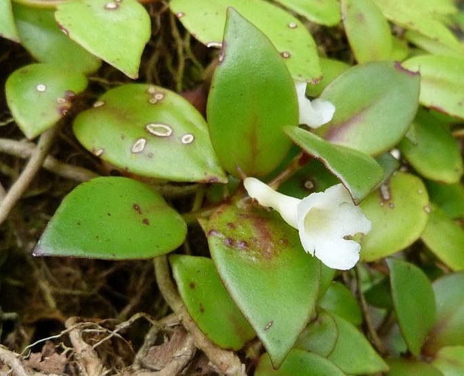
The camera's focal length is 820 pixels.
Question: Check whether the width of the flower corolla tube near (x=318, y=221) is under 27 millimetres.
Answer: yes

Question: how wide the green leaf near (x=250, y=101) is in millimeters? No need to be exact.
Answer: 16 millimetres

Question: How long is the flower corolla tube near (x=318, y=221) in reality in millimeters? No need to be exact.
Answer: 23 millimetres

